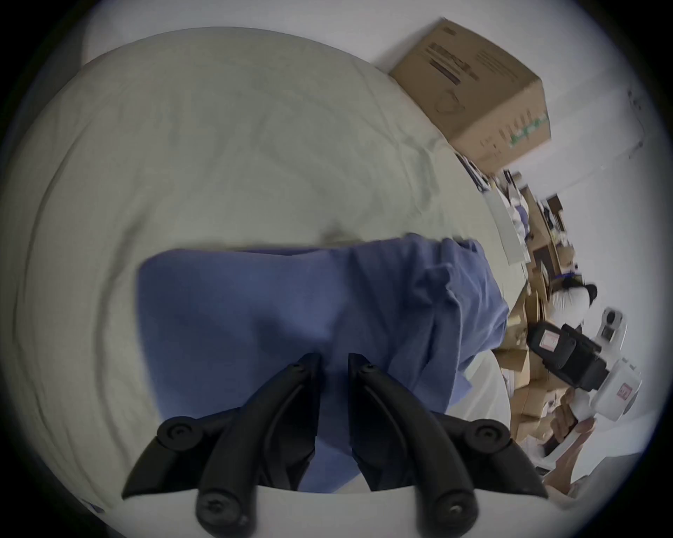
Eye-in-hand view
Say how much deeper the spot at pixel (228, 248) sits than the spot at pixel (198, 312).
23 millimeters
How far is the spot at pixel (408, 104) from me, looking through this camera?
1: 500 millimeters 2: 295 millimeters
1
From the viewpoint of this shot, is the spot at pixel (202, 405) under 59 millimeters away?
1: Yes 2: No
2
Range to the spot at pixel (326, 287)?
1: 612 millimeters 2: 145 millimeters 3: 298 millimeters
2
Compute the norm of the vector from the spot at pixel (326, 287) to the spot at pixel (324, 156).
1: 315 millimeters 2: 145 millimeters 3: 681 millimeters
2
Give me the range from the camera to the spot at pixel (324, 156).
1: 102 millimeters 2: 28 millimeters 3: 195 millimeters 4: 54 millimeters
3
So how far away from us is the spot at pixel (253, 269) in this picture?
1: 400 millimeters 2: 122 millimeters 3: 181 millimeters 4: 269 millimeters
2
